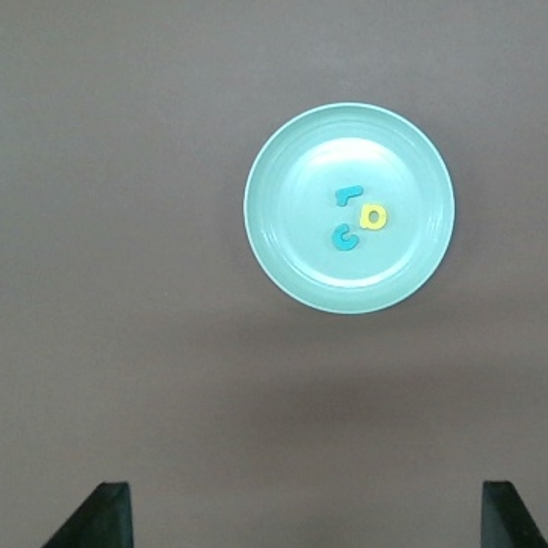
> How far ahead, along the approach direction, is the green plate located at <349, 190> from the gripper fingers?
Measured along the approach axis, the fingertips are short of the green plate located at <349, 190> by 0.417 m.
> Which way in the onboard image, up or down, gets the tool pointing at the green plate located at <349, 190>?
For pointing at the green plate located at <349, 190>, the required shift in the wrist image is up.
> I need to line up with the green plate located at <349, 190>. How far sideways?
To line the gripper up with the green plate located at <349, 190>, it needs to move 0.013 m to the right.
